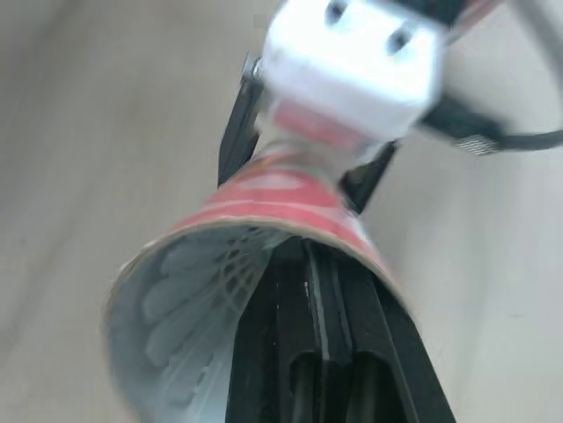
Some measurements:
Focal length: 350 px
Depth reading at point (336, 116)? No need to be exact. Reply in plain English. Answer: Point (336, 116) is at a depth of 92 mm.
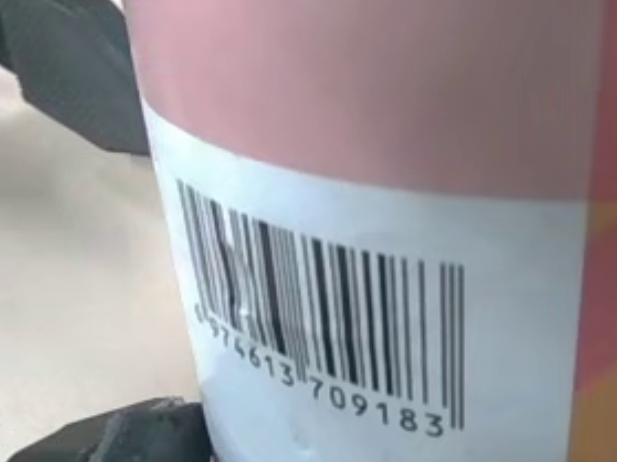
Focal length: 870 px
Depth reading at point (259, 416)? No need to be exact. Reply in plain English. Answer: Point (259, 416) is at a depth of 69 mm.
